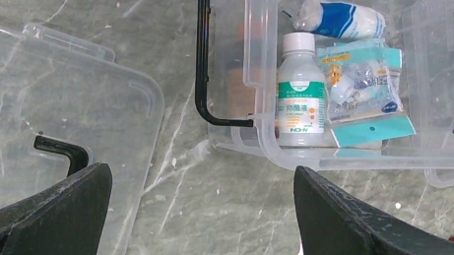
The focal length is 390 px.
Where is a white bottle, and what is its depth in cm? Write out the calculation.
Position in the image: (343, 21)
Edges: (336, 38), (342, 2)
Size in the image = sqrt((342 - 336)^2 + (38 - 2)^2) = 36 px
Actual size ≈ 3.3 cm
Distance from the camera = focal length * actual size / size in the image = 390 * 3.3 / 36 = 35.8 cm
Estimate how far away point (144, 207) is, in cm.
32.5
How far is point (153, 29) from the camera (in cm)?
32.9
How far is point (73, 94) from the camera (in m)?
0.31
